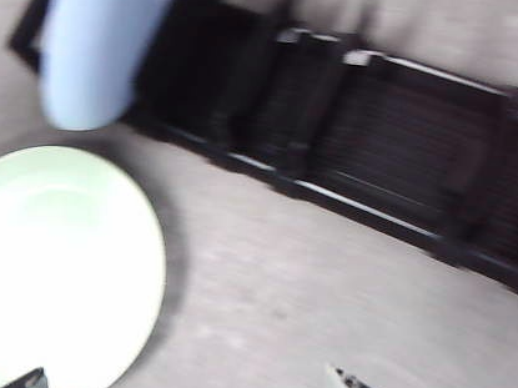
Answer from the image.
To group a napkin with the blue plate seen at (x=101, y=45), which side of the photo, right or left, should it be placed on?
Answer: Left
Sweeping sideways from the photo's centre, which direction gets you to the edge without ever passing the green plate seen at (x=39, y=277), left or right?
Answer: Right
